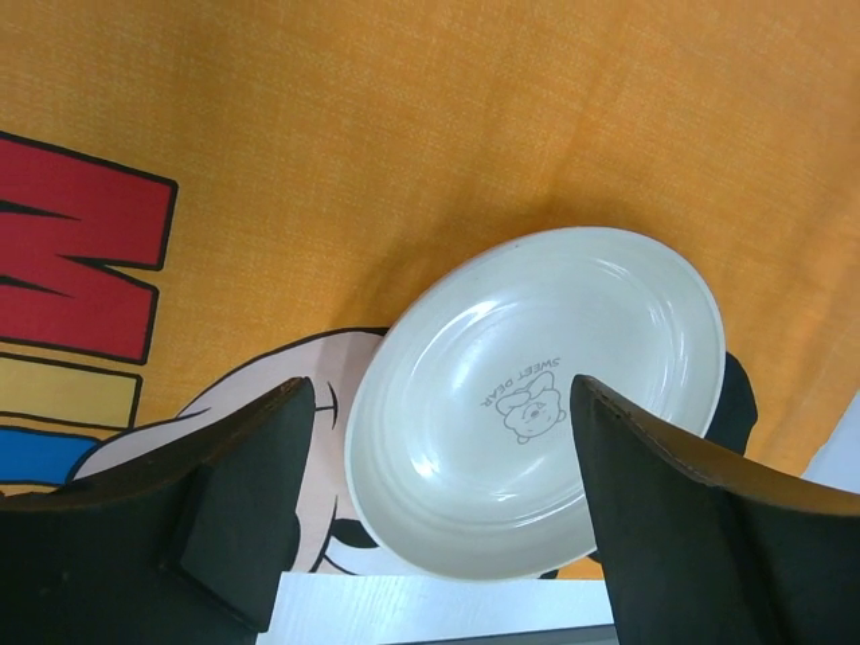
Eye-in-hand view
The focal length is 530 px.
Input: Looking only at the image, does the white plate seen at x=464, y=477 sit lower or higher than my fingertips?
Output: In the image, the white plate seen at x=464, y=477 appears lower than the fingertips.
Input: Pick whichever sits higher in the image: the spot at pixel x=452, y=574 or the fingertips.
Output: The fingertips are higher in the image.
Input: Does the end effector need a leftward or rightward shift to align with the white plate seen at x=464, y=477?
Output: It's right for the white plate seen at x=464, y=477.
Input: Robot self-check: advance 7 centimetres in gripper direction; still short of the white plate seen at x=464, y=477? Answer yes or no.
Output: no
